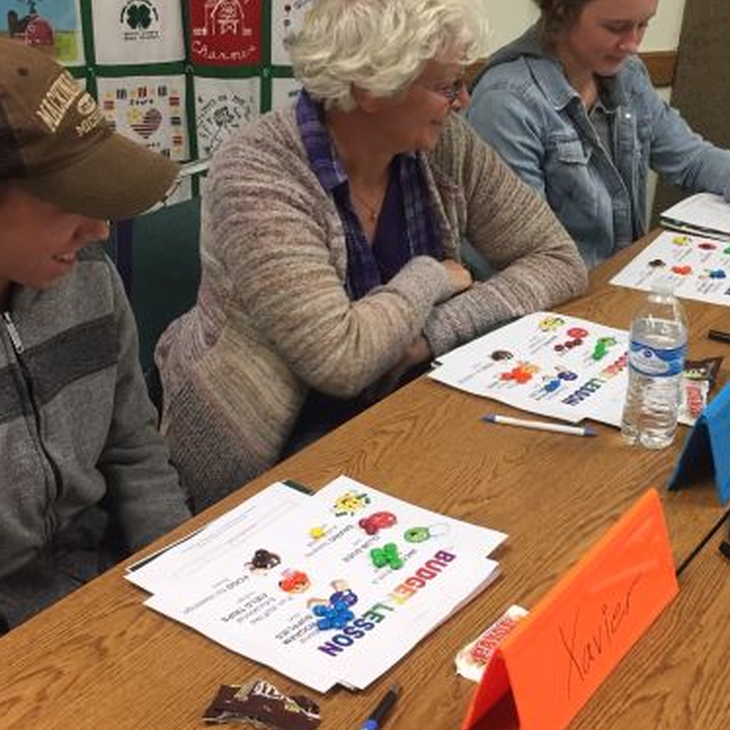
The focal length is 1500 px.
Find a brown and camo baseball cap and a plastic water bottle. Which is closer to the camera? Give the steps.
Brown and camo baseball cap: at (12, 125), depth: about 127.9 cm
Plastic water bottle: at (654, 367), depth: about 150.2 cm
Compare the depths: 127.9 < 150.2
Closer: brown and camo baseball cap
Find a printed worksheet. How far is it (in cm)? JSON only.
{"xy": [334, 582], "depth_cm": 129.1}
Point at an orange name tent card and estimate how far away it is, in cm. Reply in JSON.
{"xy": [582, 629], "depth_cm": 118.0}
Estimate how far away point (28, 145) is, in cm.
128.7
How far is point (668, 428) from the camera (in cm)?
155.3
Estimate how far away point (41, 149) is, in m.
1.29
